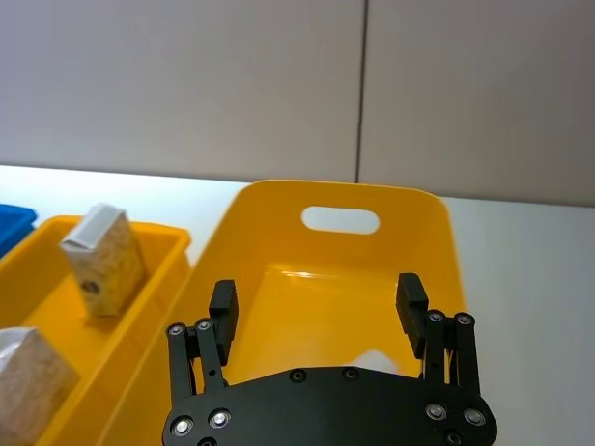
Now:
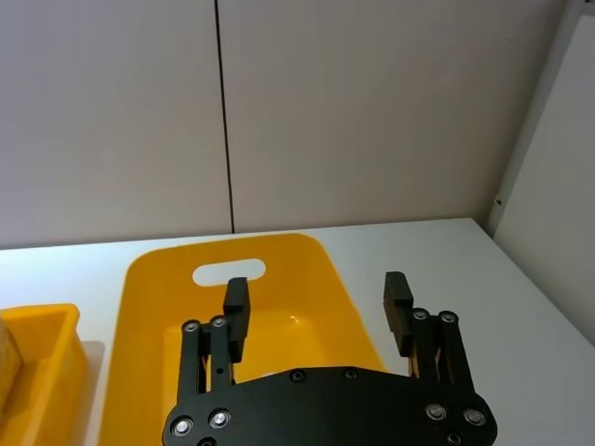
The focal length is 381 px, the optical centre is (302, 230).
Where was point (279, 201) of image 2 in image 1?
[409, 160]
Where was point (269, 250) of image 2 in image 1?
[385, 204]
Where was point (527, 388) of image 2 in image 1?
out of view
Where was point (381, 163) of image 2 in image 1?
[544, 125]
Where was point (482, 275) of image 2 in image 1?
out of view
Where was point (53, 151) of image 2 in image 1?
[196, 89]
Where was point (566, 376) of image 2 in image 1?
out of view
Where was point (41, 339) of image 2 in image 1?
[161, 256]
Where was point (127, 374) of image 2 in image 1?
hidden
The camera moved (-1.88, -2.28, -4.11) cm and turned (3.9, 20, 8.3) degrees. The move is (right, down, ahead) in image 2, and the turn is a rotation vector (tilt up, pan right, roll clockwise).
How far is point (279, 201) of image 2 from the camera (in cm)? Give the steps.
Same point in image 1: (409, 160)
Lens distortion: small
Corrected for the turn = (409, 160) rotated by (-3.9, -20, -8.3) degrees = (264, 184)
Disparity in y = 184 - 201 = -17 px
Pixels from centre = 184 - 230 = -46 px
Depth = (focal length · move down - pixels from centre · move ahead) / disparity = (381 · (-2.28) - (-46) · (-4.11)) / (-17) = (-868.68 - 189.06) / (-17) = -1057.74 / (-17) = 62.2 cm
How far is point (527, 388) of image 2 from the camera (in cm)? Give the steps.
Same point in image 1: out of view, so can't triangulate
Depth ≈ 42.8 cm
